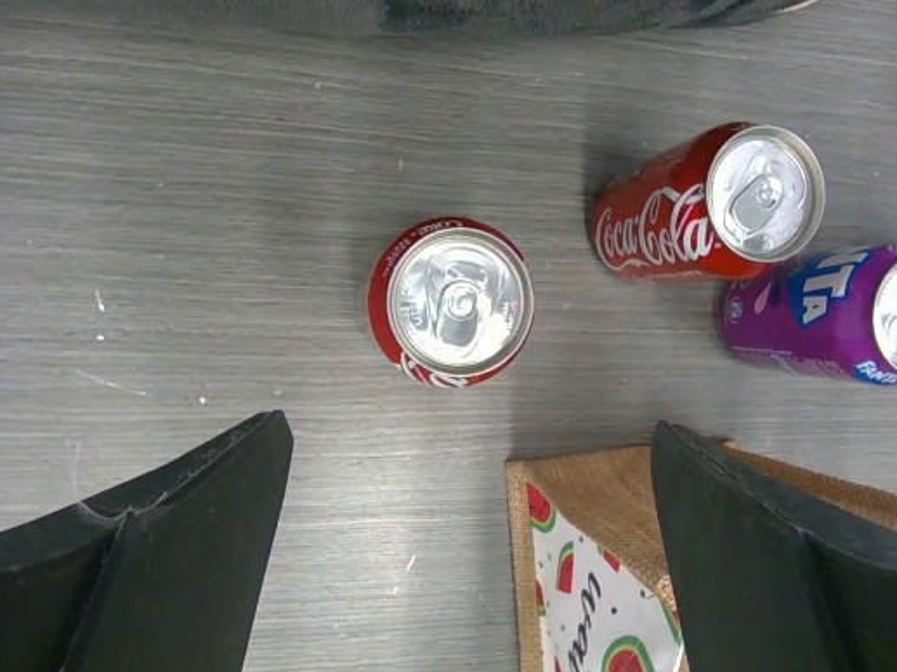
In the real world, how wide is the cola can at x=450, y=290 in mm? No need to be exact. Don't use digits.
Sixty-one millimetres

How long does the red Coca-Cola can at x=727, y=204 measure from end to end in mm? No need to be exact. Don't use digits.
One hundred twelve millimetres

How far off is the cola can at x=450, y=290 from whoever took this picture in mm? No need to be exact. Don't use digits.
Two hundred forty-five millimetres

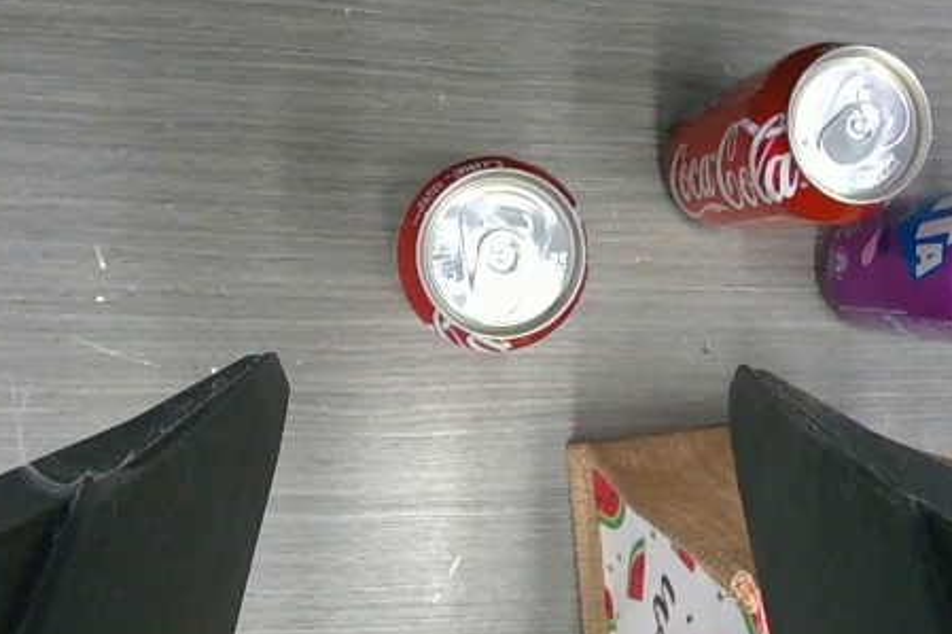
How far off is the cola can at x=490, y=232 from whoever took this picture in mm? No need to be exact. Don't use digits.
Two hundred sixty-two millimetres

